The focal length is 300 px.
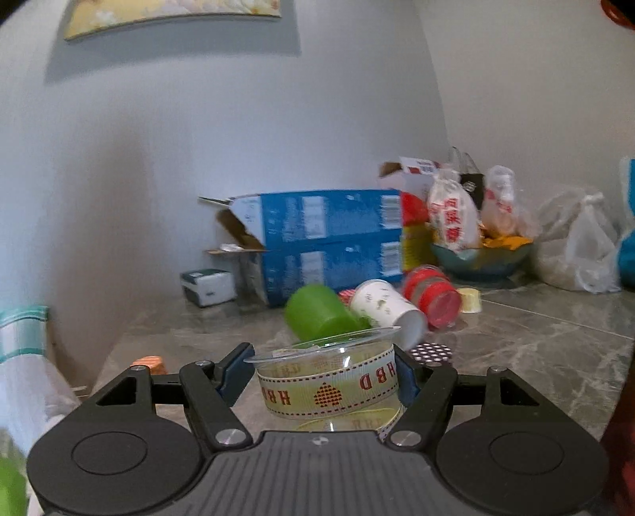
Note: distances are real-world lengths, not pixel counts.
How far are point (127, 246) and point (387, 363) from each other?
71.4 centimetres

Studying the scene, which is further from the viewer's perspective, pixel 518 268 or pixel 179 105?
pixel 179 105

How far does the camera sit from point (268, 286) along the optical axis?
1.737 ft

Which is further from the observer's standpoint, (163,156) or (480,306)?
(163,156)

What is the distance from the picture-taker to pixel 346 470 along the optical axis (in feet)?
0.16

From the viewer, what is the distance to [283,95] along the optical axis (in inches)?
28.46

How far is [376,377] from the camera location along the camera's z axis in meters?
0.12

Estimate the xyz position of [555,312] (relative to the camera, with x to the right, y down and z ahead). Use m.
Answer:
(0.359, 0.045, 0.337)

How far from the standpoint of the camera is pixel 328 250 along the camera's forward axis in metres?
0.56

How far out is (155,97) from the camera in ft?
1.89

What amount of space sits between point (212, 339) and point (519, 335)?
1.366ft

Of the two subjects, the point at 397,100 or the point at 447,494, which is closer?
the point at 447,494

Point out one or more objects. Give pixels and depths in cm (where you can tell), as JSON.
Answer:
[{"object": "clear plastic cup", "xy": [327, 381]}, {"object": "grey marble table", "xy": [535, 349], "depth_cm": 25.9}, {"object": "small box", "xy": [208, 286], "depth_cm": 58.3}]

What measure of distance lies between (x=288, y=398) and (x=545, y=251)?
614 millimetres

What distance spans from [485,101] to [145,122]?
3.597 ft

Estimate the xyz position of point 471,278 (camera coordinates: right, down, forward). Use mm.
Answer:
(317, -7, 551)

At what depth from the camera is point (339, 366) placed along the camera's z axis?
0.376 feet

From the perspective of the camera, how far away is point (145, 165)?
0.60 metres
